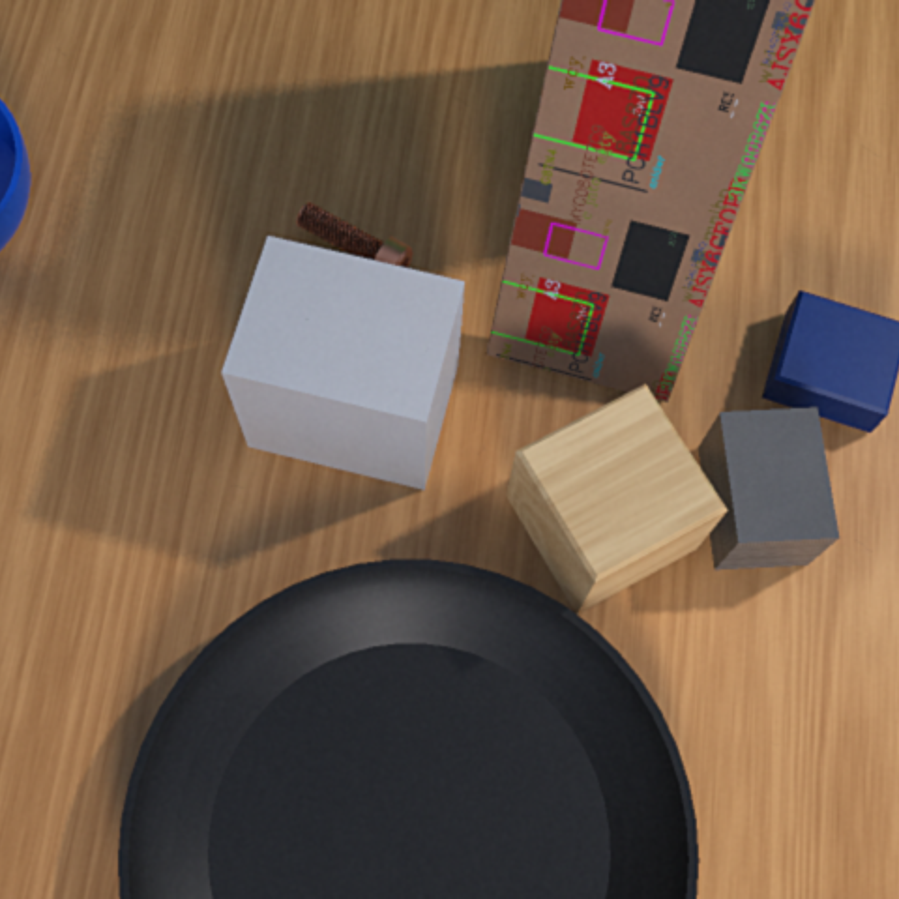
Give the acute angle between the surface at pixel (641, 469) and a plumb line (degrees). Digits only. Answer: 90
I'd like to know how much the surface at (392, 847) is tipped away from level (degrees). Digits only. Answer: 0
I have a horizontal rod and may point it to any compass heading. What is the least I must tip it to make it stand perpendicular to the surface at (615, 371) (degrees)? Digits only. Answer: 24
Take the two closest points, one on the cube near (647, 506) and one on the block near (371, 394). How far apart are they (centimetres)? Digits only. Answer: 2.7
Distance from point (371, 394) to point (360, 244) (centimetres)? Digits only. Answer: 9.5
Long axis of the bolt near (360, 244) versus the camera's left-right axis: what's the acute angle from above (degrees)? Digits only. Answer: 31
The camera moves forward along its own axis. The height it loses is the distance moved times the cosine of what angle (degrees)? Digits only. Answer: 20
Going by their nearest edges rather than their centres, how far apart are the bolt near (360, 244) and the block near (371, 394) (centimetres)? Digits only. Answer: 2.1
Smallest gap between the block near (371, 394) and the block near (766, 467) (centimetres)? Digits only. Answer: 8.7
